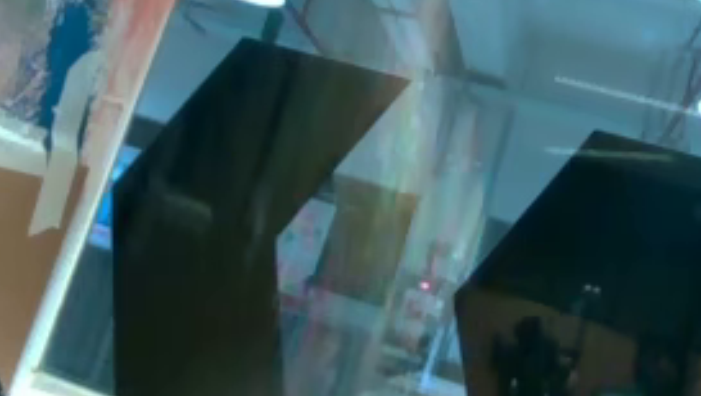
What's the depth of pixel (250, 273) in this frame? Use cm. Roughly is fine. Digits only.
=> 95
What's the distance to pixel (640, 243) from the camera position? Use cm. Roughly is fine. Digits only.
=> 87
How far away from the viewer does pixel (24, 356) sit? Use cm. Roughly is fine. Digits only.
=> 93
What's the z-distance of pixel (16, 173) from the camera? Use cm. Roughly is fine. Digits only.
=> 83
Checking: how far is pixel (509, 243) from my camera right now? Use cm. Roughly is fine. Digits only.
=> 89
Work out how far pixel (16, 173) is from pixel (247, 24). Use cm. Roughly is fine. Digits only.
=> 32
Need depth of pixel (247, 24) from the camera. Use cm. Roughly is fine. Digits only.
=> 100
How far into the scene is pixel (548, 297), counting from the camera? Use cm. Roughly is fine. Digits only.
=> 88
